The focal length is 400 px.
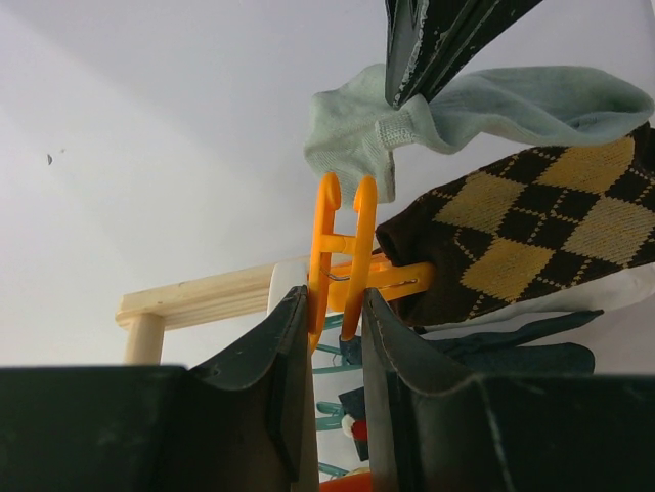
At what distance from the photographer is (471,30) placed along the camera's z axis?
0.112m

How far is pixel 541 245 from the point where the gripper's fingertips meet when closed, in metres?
0.123

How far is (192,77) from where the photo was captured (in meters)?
0.475

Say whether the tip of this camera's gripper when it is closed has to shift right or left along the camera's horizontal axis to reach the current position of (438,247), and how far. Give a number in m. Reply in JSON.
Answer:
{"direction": "right", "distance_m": 0.052}

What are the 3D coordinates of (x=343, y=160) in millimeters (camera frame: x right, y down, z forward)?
(5, -37, 171)

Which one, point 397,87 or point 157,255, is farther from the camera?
point 157,255

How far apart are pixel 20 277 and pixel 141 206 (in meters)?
0.175

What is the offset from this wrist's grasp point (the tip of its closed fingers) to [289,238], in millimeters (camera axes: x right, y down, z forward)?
(-51, -29, 316)

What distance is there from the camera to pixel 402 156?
1.508 feet

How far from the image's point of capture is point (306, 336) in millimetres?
137

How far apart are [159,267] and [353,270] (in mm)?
396

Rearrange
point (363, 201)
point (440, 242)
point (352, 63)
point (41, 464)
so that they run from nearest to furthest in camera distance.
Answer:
point (41, 464) < point (363, 201) < point (440, 242) < point (352, 63)

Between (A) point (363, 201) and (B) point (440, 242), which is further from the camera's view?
(B) point (440, 242)

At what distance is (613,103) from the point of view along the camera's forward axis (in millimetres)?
164

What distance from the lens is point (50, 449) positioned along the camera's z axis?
31 mm

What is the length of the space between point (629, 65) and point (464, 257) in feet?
1.340

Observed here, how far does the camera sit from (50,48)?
48.5 centimetres

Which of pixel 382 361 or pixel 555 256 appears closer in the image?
pixel 382 361

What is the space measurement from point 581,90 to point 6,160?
0.601 m

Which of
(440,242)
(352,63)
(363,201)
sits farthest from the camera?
(352,63)

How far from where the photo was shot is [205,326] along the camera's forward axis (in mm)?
463

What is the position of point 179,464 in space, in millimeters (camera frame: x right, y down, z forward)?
(-16, 22, 40)

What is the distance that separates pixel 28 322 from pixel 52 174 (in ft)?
0.596

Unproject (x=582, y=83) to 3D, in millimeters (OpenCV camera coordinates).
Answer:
(110, -72, 173)

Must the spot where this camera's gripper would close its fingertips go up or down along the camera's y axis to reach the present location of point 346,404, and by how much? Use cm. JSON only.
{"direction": "down", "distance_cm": 13.8}

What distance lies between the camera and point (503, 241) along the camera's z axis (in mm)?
205

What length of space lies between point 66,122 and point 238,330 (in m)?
0.331
